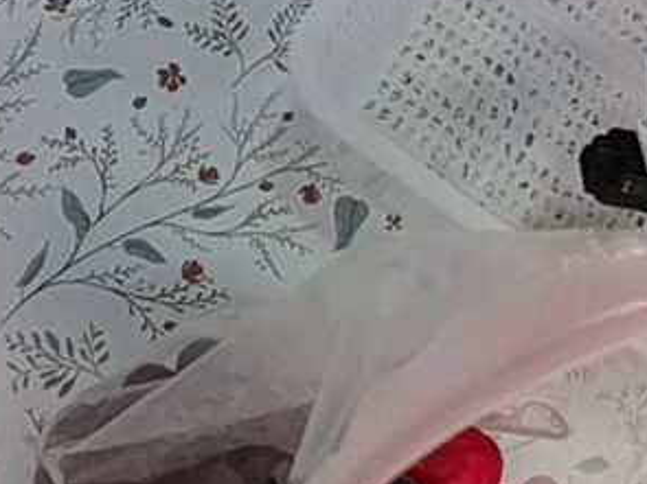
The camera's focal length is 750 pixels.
camera-to-spot at (97, 244) distance = 36.2 centimetres
camera proximity the spot at (645, 125) vs the spot at (237, 90) = the spot at (645, 125)
camera range to the spot at (183, 206) = 38.1 centimetres
distance from camera to the spot at (593, 476) = 40.5 centimetres
the spot at (496, 132) observed depth = 45.0 centimetres
distance from camera to the spot at (152, 40) = 40.2 centimetres
line length the spot at (97, 244) to the spot at (593, 476) = 30.4 centimetres
